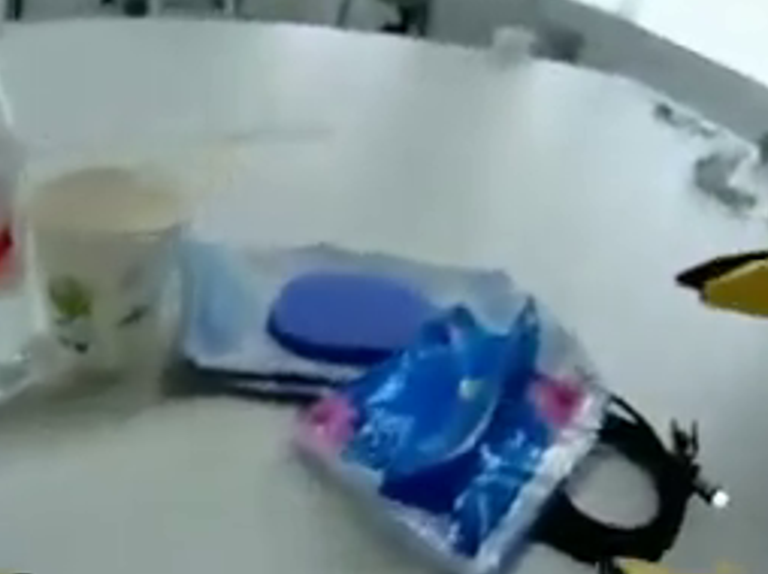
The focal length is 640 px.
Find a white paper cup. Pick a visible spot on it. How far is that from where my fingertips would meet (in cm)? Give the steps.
Where the fingertips would meet: pixel (280, 551), depth ≈ 12.4 cm
White paper cup: pixel (83, 246), depth ≈ 25.3 cm
Forward = object depth - fingertip depth = 25.3 - 12.4 = 12.9 cm
Right of the fingertips ≈ -8.3 cm
Down from the fingertips ≈ -7.4 cm
Straight-line distance = √(forward² + right² + down²) = √(12.9² + (-8.3)² + (-7.4)²) = 17.0 cm
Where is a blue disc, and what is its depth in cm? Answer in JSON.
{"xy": [331, 315], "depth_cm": 35.2}
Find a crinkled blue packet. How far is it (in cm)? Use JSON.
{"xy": [458, 436], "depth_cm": 26.1}
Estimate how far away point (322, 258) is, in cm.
40.1
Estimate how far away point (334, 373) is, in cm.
32.1
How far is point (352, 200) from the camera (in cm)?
51.9
